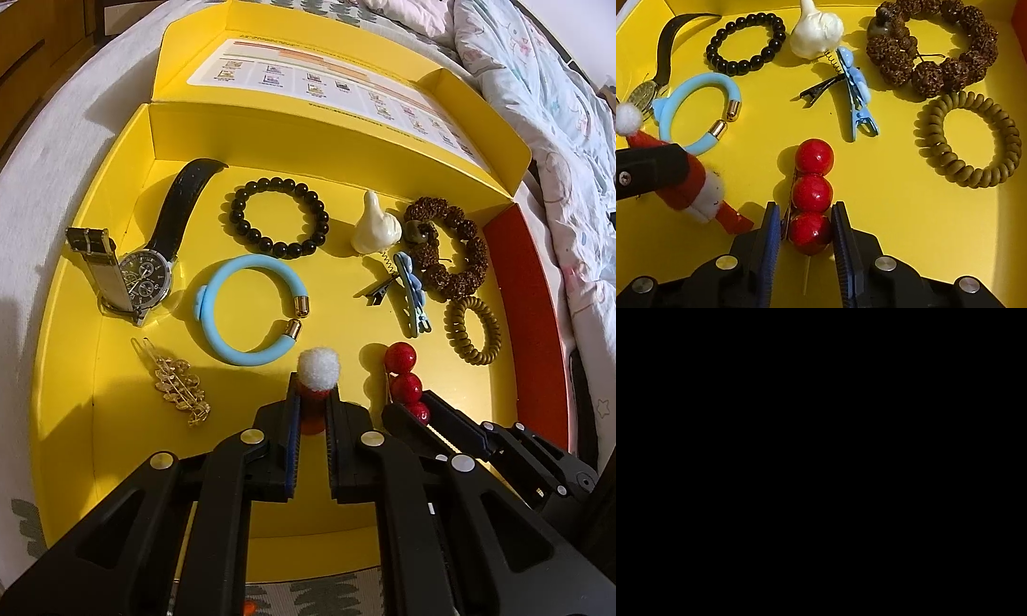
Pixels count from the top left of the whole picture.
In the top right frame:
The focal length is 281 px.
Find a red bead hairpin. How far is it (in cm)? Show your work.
Location: (812, 191)
Endpoints: (806, 255), (811, 139)
Size in the image = √((811 - 806)² + (255 - 139)²) = 116 px
True size ≈ 5.5 cm
Distance = focal length · true size / size in the image = 281 · 5.5 / 116 = 13.3 cm
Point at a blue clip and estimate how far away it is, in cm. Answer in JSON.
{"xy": [857, 95], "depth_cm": 14.8}
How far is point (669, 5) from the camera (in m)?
0.24
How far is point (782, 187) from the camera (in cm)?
14.7
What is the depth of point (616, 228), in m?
0.16
